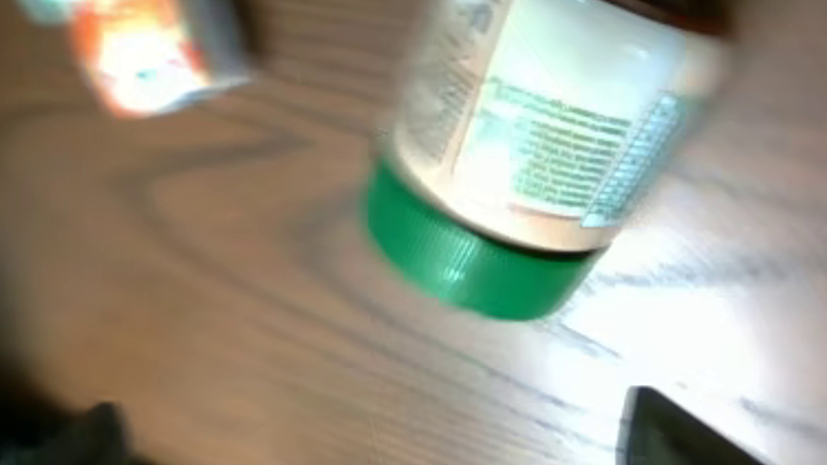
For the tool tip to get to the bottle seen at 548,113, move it 0.04 m right, 0.02 m up and 0.07 m forward.
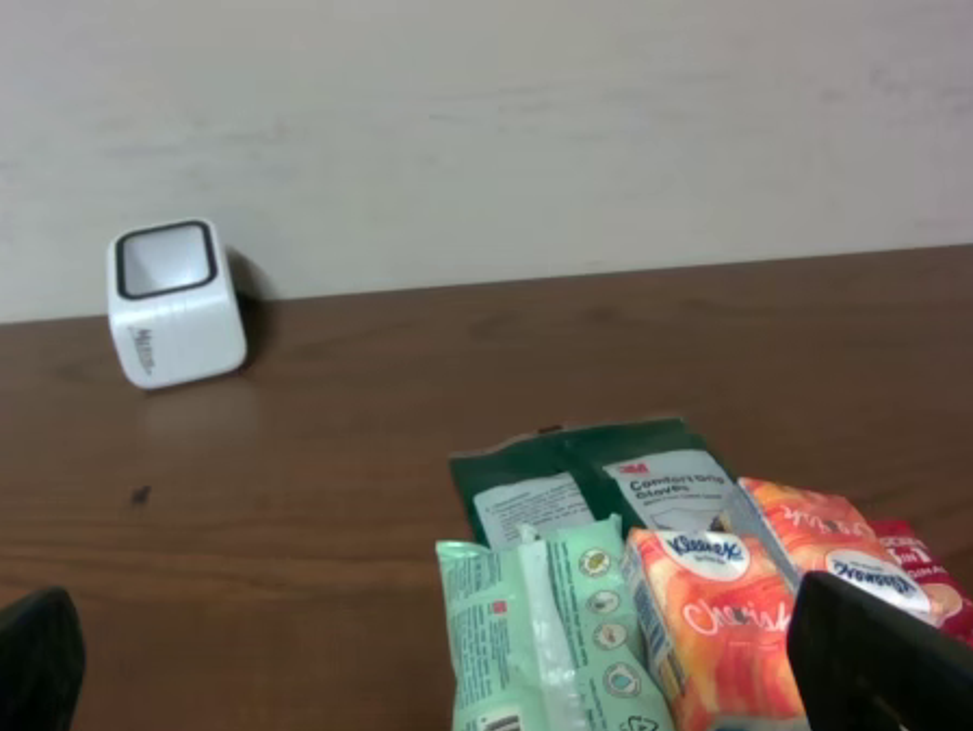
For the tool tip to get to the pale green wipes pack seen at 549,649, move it 0.05 m right, 0.12 m down and 0.12 m forward.
